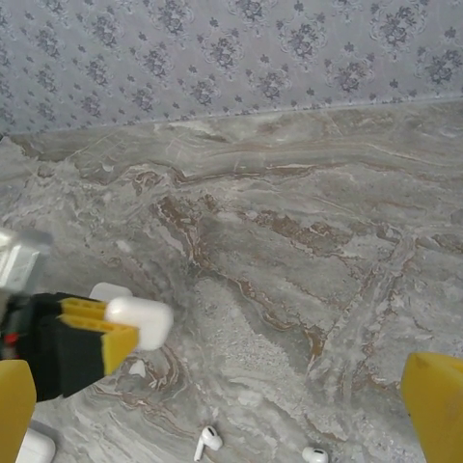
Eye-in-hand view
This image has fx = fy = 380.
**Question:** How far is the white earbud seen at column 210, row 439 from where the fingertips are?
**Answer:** Looks like 30.5 centimeters.

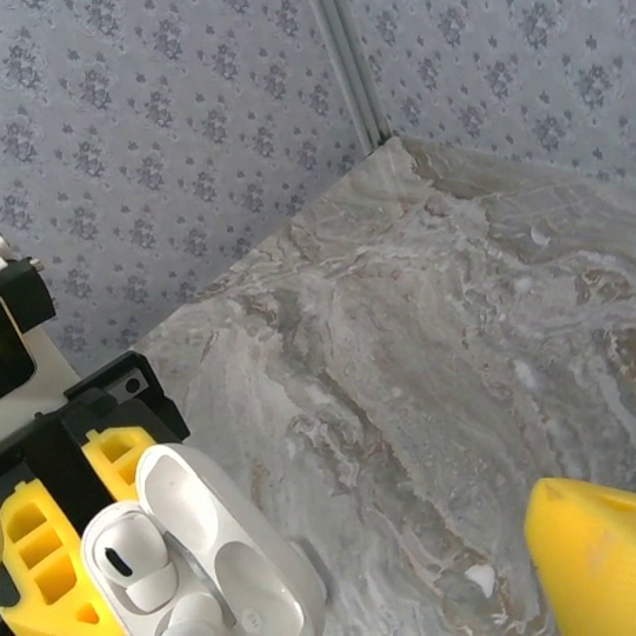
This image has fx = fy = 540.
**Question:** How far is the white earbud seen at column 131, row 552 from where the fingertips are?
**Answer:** Looks like 4.9 centimeters.

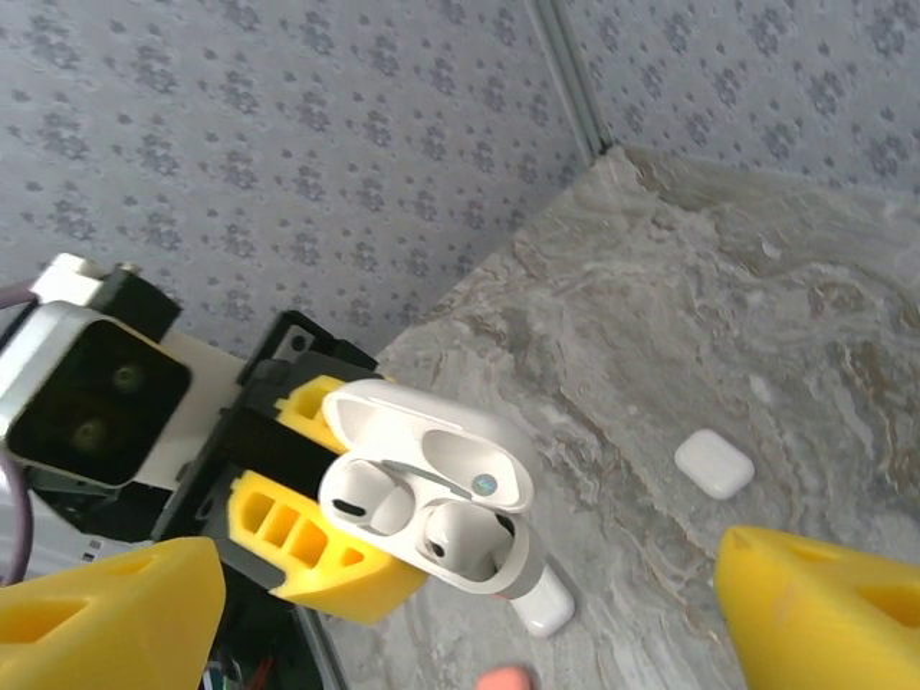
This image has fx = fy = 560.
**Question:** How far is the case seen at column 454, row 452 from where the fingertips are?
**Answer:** Looks like 3.9 centimeters.

